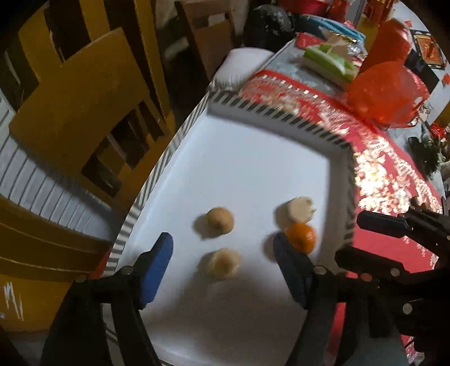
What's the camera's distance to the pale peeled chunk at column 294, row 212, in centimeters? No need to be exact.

17 centimeters, roughly.

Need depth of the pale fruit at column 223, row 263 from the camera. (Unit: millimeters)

It's roughly 149 millimeters from the lens.

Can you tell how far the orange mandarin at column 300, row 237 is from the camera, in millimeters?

Somewhere near 148 millimeters.

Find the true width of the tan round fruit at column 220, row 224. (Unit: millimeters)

29 millimeters

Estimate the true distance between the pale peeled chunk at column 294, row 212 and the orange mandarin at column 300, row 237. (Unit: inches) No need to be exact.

The distance is about 1 inch.

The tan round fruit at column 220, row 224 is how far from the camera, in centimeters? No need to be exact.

Roughly 16 centimeters.

